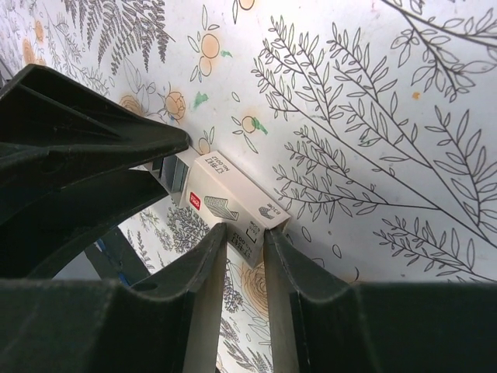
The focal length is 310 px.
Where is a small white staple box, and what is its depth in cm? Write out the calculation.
Position in the image: (204, 183)
Endpoints: (201, 217), (241, 172)
Size in pixels = √((241 − 201)² + (217 − 172)²) = 60 px
Actual size ≈ 3.2 cm
Distance from the camera = focal length × actual size ÷ size in pixels = 310 × 3.2 ÷ 60 = 16.5 cm
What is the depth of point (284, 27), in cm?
11.8
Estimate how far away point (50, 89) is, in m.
0.14
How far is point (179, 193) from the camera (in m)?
0.18
